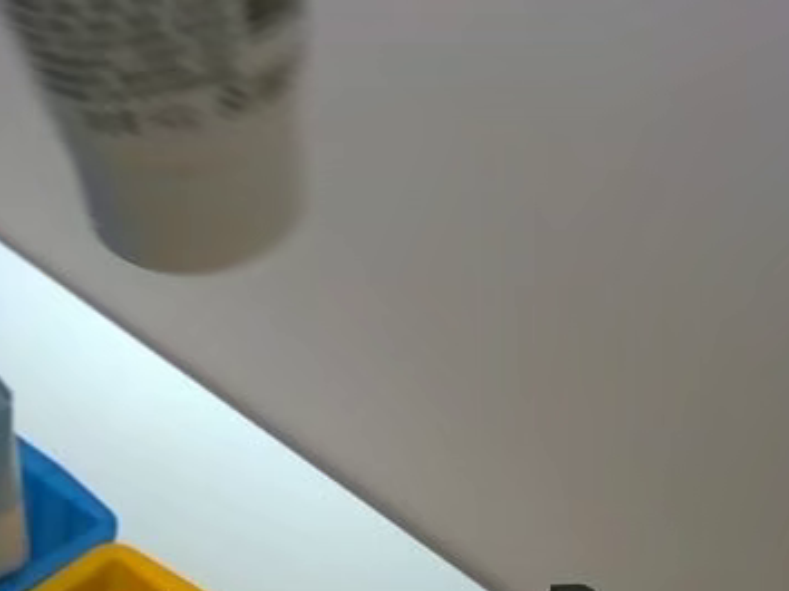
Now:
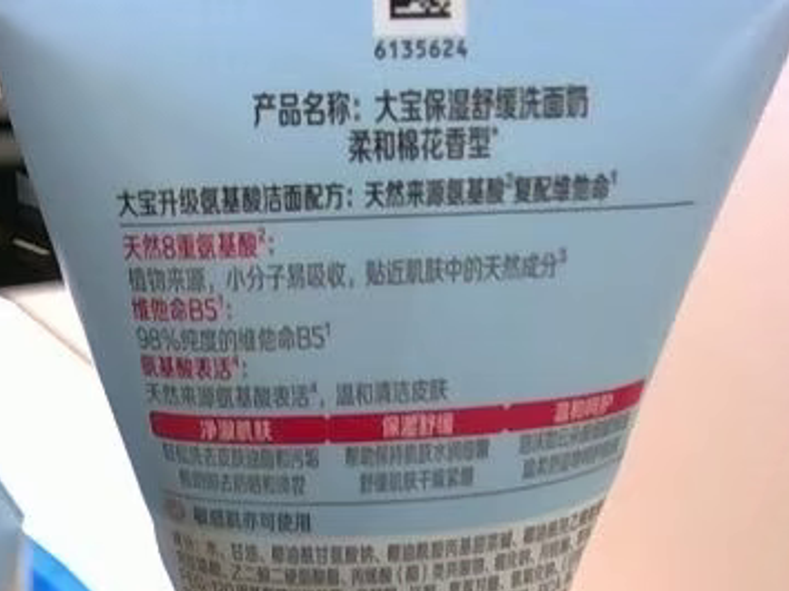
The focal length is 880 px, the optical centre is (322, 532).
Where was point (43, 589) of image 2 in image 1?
[39, 487]
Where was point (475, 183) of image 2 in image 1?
out of view
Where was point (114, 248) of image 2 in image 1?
out of view
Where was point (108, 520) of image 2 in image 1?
[99, 436]
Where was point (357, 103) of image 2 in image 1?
out of view
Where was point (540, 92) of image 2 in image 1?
out of view
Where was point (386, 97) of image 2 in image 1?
out of view
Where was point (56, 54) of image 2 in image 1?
out of view
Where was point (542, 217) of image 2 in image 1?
out of view
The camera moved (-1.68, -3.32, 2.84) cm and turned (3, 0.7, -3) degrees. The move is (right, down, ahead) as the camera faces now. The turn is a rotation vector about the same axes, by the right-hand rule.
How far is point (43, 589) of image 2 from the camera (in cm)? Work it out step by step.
In image 1: (39, 487)
Lens distortion: small
With the camera's turn undone = (39, 487) rotated by (-3, -0.7, 3) degrees = (29, 518)
Shift in y = 518 − 589 = -71 px
Pixels from centre = 518 − 532 = -14 px
Depth = (focal length × move down − pixels from centre × move ahead) / shift = (880 × (-3.32) − (-14) × 2.84) / (-71) = (-2921.6 − (-39.76)) / (-71) = -2881.84 / (-71) = 40.6 cm
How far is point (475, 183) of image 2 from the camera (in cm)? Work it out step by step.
In image 1: out of view, so can't triangulate
Depth ≈ 7.3 cm
